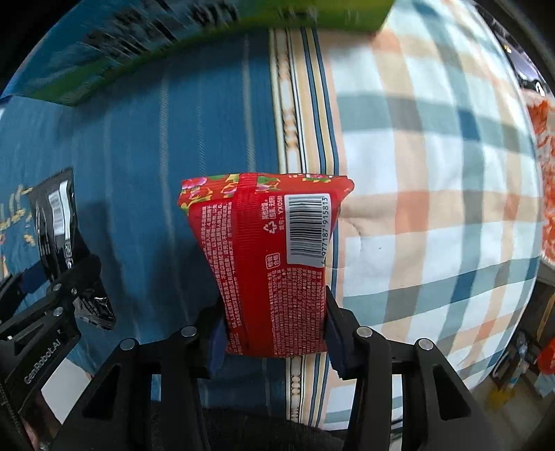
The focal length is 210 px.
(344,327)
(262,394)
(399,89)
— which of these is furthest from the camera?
(262,394)

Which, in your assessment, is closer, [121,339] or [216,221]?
[216,221]

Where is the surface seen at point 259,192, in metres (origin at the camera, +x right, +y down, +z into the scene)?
(-0.006, -0.016, 0.080)

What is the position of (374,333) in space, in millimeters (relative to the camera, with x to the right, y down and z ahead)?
(39, 38, 71)

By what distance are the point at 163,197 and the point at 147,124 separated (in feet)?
0.216

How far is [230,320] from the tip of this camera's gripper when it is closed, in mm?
44

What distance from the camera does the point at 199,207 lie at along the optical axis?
81 mm

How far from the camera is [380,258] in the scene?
14.1cm

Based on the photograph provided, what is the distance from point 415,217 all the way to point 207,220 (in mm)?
140

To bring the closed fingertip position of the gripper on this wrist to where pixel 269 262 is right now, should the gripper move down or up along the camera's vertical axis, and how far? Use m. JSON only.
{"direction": "up", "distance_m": 0.026}

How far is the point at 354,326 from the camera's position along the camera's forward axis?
0.257 ft

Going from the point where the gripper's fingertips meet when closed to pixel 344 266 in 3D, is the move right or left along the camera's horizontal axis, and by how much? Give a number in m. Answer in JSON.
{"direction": "right", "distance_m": 0.048}

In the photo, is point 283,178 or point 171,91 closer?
point 283,178

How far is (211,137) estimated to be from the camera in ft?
0.439

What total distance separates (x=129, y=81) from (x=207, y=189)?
0.169 metres

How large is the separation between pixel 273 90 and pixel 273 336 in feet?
0.496

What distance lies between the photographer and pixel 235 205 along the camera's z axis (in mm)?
79

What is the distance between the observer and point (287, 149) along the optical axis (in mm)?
132

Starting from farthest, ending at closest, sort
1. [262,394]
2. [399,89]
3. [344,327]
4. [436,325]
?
[262,394]
[436,325]
[399,89]
[344,327]

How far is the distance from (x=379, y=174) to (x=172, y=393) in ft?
0.519

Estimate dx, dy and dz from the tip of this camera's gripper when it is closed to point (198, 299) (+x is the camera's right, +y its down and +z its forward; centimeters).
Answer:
(-6.4, 1.6, 3.1)

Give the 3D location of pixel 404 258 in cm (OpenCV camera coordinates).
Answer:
(9.7, 1.8, 13.9)

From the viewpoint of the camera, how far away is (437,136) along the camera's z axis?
0.381 ft

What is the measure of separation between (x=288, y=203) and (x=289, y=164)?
6.7 cm

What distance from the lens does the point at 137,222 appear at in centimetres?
15.2

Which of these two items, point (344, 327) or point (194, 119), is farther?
point (194, 119)

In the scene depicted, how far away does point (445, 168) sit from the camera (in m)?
0.121
